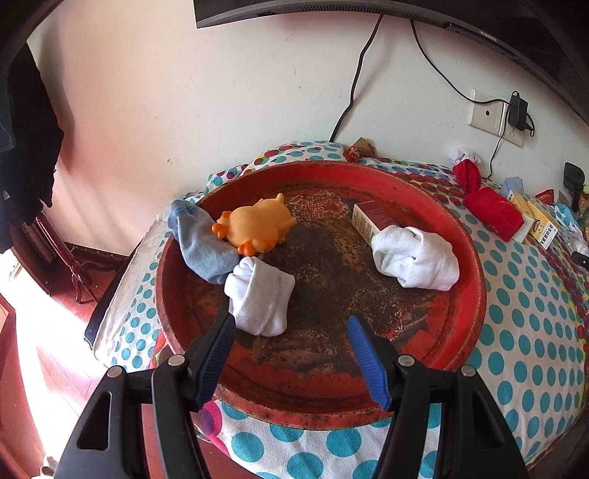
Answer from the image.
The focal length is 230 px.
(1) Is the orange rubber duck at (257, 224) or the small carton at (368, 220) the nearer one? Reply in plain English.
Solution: The orange rubber duck at (257, 224) and the small carton at (368, 220) differ in depth, and the closer of them is the orange rubber duck.
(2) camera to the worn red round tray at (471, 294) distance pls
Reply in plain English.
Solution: The distance from the camera to the worn red round tray at (471, 294) is 156 millimeters.
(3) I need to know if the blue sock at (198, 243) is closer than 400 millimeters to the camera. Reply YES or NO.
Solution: YES
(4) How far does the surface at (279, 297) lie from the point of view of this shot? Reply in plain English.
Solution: Measured from the camera, the surface at (279, 297) is 167 millimeters away.
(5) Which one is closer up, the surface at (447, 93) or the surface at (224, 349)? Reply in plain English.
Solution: The surface at (447, 93) and the surface at (224, 349) differ in depth, and the closer of them is the surface at (224, 349).
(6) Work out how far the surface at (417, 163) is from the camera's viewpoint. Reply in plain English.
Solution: The scene depth at the surface at (417, 163) is 396 millimeters.
